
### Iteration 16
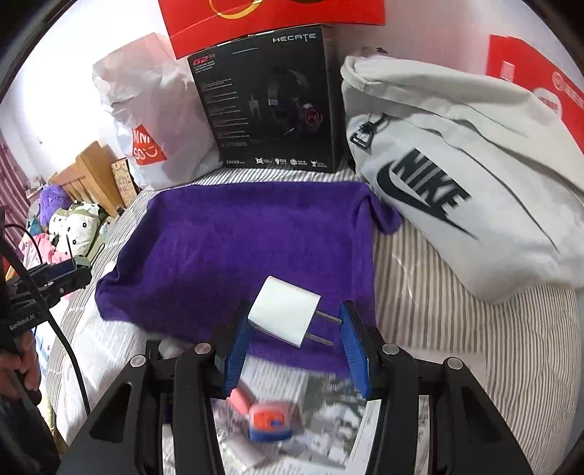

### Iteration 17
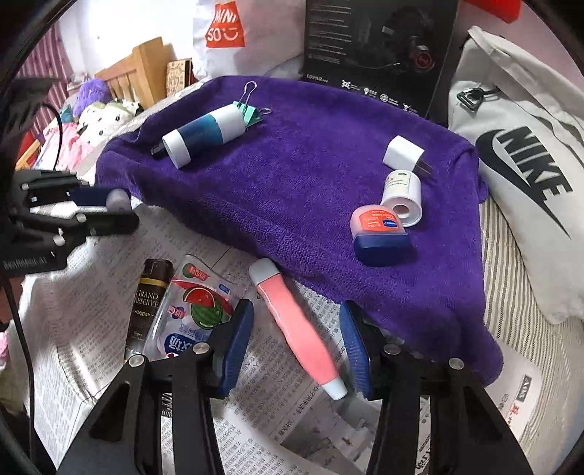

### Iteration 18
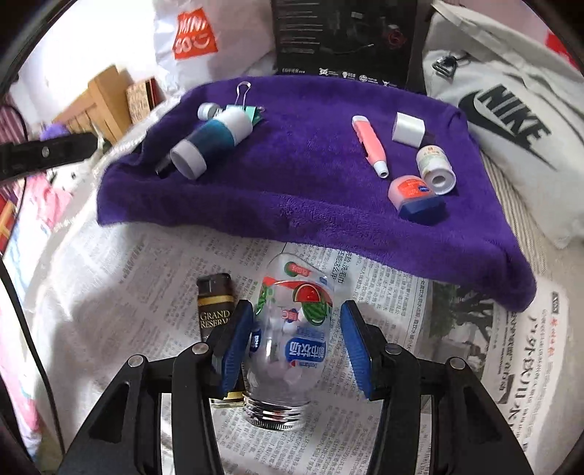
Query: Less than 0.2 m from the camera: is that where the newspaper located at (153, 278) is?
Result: Yes.
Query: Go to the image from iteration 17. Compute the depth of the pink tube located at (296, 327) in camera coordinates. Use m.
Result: Roughly 0.108 m.
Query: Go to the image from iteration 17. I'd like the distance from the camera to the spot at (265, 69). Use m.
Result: Roughly 0.275 m.
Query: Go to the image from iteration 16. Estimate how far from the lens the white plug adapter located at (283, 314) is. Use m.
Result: Roughly 0.100 m.
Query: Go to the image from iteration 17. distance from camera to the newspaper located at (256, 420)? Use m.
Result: Roughly 0.091 m.
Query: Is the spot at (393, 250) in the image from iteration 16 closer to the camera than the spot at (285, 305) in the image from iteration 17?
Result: No.
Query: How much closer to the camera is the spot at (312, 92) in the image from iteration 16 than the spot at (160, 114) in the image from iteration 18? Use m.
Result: 0.045 m.
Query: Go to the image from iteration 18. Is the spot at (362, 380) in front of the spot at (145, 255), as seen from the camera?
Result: Yes.
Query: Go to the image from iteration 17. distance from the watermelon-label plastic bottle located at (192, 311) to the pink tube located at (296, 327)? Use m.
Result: Roughly 0.051 m.
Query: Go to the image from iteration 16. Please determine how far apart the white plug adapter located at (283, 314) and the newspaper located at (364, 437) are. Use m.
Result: Roughly 0.145 m.
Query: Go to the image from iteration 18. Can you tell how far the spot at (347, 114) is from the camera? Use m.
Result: Roughly 0.212 m.
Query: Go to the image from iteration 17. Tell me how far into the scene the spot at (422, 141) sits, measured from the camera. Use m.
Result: Roughly 0.185 m.
